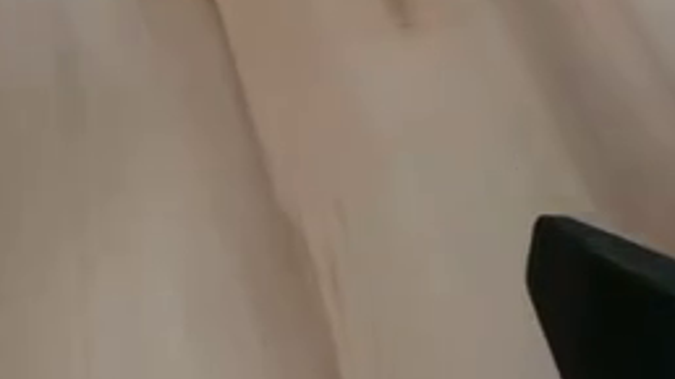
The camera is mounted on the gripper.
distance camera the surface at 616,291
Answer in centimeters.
Its depth is about 9.7 cm.
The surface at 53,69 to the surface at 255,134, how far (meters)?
Best guess: 0.092 m.
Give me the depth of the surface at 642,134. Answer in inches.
The surface at 642,134 sits about 14.0 in away.
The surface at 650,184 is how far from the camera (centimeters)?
Estimated at 34.5 cm.
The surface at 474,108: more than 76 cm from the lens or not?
nope
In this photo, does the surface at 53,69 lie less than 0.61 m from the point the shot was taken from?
yep
